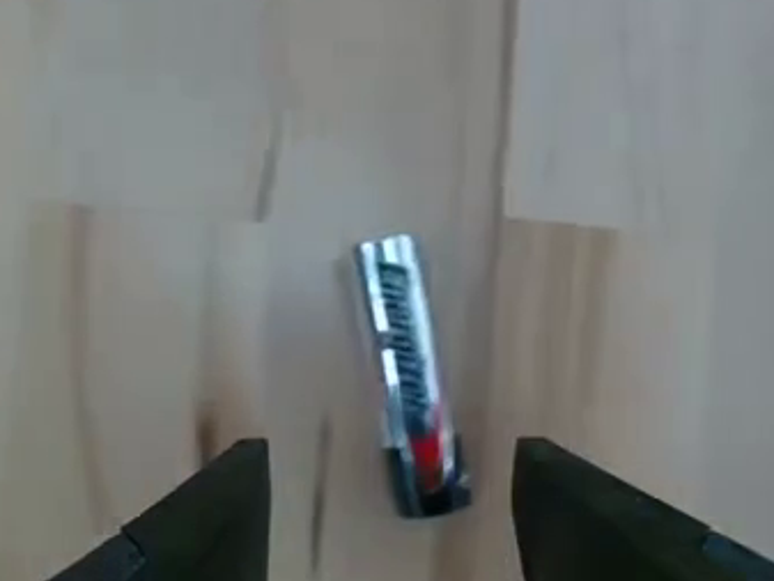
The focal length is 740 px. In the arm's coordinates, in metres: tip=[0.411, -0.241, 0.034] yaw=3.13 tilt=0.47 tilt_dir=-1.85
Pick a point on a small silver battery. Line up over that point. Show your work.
Small silver battery: at (421, 435)
Spot straight below the gripper: (352, 461)
Error right in the picture: about 0.011 m
Error up in the picture: about 0.005 m
Picture right, in the arm's axes = (cos(yaw), sin(yaw)) = (cos(3.13), sin(3.13)) = (-1.000, 0.012)
Picture up, in the arm's axes = (-sin(yaw), cos(yaw)) = (-0.012, -1.000)
Move = error right * picture right + error up * picture up = 0.011 * (-1.000, 0.012) + 0.005 * (-0.012, -1.000) = (-0.011, -0.005) m
Goal = tip + move = (0.411, -0.241) + (-0.011, -0.005) = (0.400, -0.246) m
Length of the move = sqrt((-0.011)^2 + (-0.005)^2) = 0.012 m
Lined up to begin with (within 0.02 m)? 0.012 < 0.02, so yes
